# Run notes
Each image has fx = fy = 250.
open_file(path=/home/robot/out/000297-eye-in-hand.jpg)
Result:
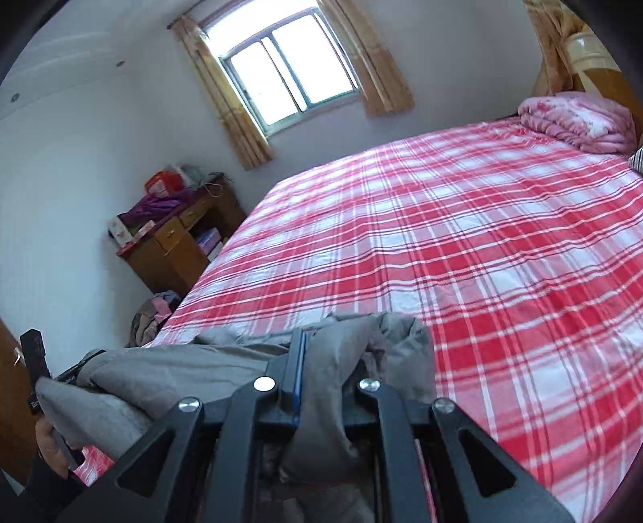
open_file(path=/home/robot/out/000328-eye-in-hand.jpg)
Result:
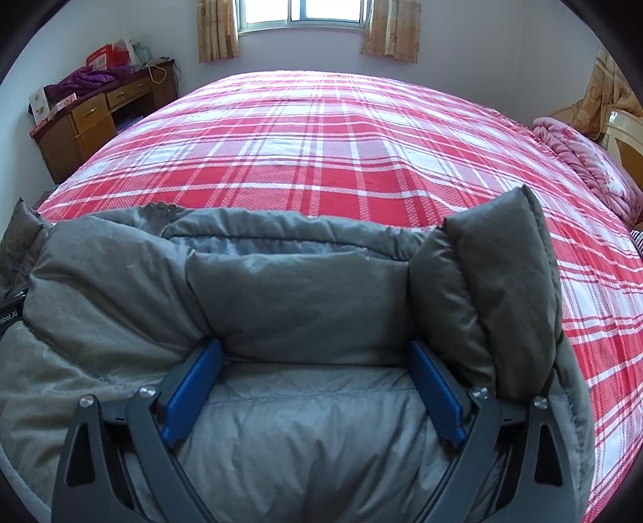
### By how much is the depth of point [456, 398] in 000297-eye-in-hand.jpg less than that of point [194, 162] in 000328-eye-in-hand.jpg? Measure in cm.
3.4 cm.

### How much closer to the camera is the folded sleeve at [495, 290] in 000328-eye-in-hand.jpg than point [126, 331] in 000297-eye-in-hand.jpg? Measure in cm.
148.9 cm.

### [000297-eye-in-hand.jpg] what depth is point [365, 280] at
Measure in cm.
~42.1 cm.

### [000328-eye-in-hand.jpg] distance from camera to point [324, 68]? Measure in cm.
~141.2 cm.

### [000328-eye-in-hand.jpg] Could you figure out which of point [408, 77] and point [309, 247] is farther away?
Point [408, 77].

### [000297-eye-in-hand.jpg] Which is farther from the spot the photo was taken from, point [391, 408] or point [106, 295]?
Point [106, 295].

